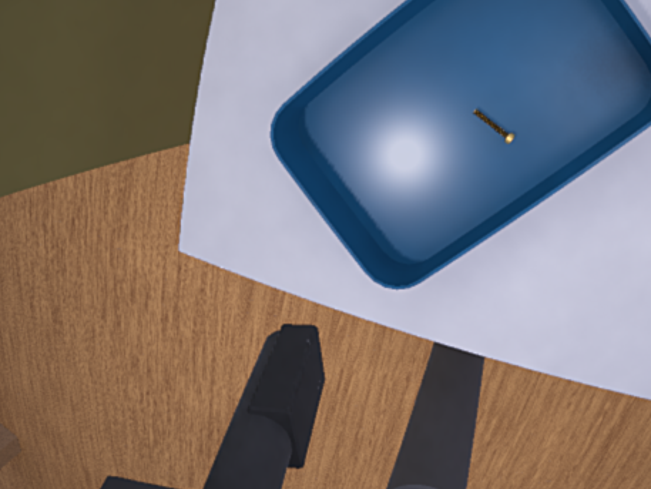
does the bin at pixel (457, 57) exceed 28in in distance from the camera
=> nope
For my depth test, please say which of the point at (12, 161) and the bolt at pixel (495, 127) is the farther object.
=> the point at (12, 161)
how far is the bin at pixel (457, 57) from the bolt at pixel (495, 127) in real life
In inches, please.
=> 2.5in
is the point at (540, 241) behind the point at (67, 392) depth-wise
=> nope
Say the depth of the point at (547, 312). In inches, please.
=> 16.4in
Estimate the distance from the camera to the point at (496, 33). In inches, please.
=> 14.1in
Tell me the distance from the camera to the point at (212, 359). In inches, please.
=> 63.5in
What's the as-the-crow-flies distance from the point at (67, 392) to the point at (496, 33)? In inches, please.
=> 86.6in
